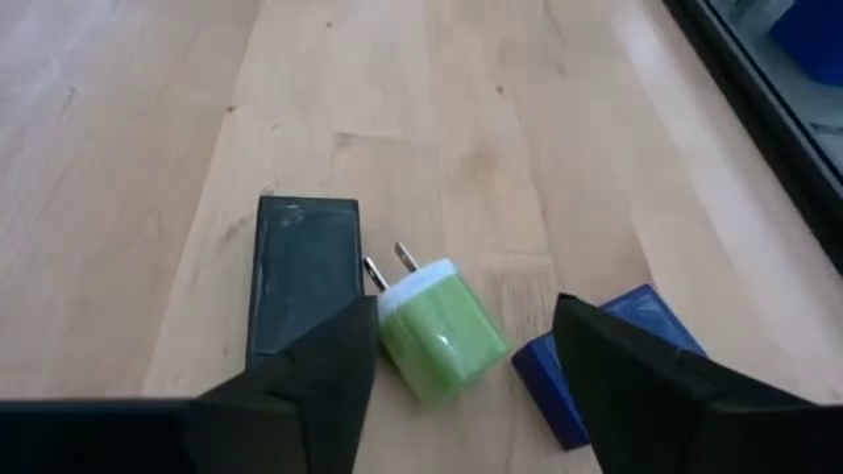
**Question:** Are my finger tips less than 20 cm off from the dark blue block seen at x=648, y=312?
A) No
B) Yes
**Answer:** B

**Question:** Tell me whether the flat black block seen at x=306, y=274 is left or right of the end effector.
A) left
B) right
**Answer:** A

**Question:** How far are the tips of the gripper jaws from the green charger plug seen at x=441, y=328? I need it in cm.
**Answer:** 2.1 cm

**Question:** How far forward along the gripper's axis does the flat black block seen at x=306, y=274 sit relative to the gripper's fingertips?
A) 2.5 cm
B) 0.6 cm
C) 1.3 cm
**Answer:** A

